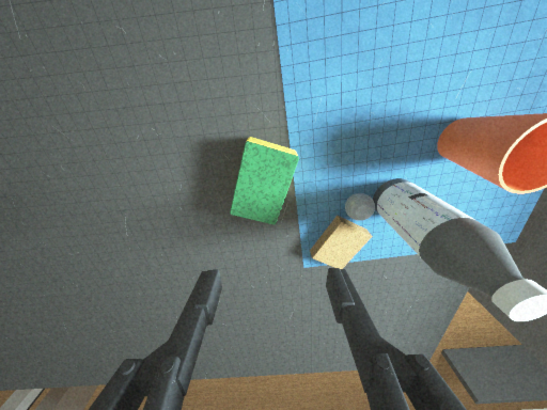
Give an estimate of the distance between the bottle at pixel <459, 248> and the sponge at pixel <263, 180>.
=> 20.4cm
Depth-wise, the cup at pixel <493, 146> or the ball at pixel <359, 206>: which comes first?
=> the cup
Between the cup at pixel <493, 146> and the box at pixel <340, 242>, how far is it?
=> 20.1cm
